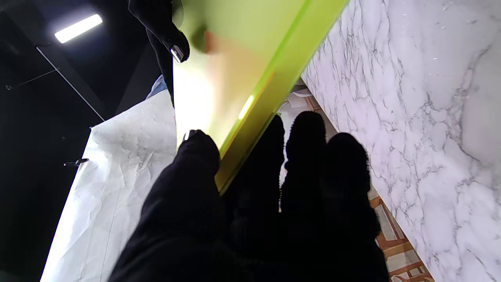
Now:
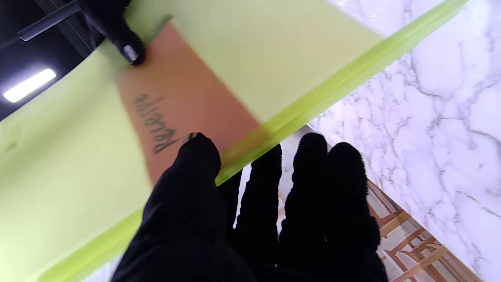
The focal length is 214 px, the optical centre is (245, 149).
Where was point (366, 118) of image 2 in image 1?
[398, 150]
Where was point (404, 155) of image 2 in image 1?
[426, 198]
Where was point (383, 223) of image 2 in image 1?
[388, 246]
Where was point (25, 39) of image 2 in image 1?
out of view
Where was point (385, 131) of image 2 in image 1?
[413, 169]
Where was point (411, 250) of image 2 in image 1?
[407, 278]
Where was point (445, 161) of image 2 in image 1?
[464, 219]
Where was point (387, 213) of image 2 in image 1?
[394, 237]
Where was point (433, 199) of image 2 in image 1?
[441, 246]
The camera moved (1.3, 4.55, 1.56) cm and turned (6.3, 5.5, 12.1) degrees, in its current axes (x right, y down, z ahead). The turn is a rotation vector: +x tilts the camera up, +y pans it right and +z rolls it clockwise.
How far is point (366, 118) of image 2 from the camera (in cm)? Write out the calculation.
Same point in image 1: (398, 150)
Lens distortion: small
With the camera's turn undone = (398, 150) rotated by (-6.3, -5.5, -12.1) degrees = (368, 145)
Disparity in y = 145 - 118 = 27 px
Pixels from centre = 145 - 149 = -4 px
Depth = (focal length * move down - pixels from centre * move ahead) / disparity = (214 * 4.55 - (-4) * 1.56) / 27 = (973.7 - (-6.24)) / 27 = 979.94 / 27 = 36.3 cm
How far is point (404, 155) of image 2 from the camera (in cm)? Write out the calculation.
Same point in image 1: (426, 198)
Lens distortion: small
With the camera's turn undone = (426, 198) rotated by (-6.3, -5.5, -12.1) degrees = (405, 183)
Disparity in y = 183 - 155 = 28 px
Pixels from centre = 183 - 149 = 34 px
Depth = (focal length * move down - pixels from centre * move ahead) / disparity = (214 * 4.55 - 34 * 1.56) / 28 = (973.7 - 53.04) / 28 = 920.66 / 28 = 32.9 cm
